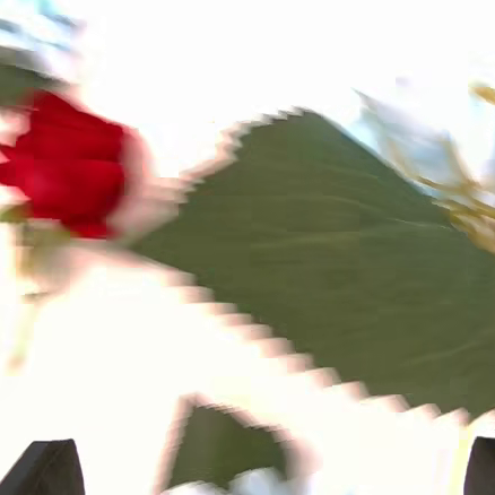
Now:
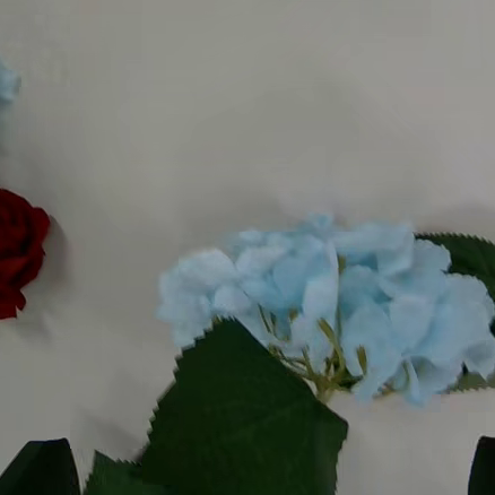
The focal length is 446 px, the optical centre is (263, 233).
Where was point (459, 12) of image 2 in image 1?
out of view
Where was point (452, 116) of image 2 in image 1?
out of view
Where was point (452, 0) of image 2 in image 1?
out of view
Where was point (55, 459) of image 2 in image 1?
on the gripper
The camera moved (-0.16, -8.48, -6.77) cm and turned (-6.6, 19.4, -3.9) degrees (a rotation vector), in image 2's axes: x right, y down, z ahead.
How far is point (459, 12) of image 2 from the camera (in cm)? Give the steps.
Same point in image 1: out of view, so can't triangulate
Depth ≈ 24.7 cm
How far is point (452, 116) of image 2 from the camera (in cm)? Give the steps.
Same point in image 1: out of view, so can't triangulate
Depth ≈ 25.2 cm
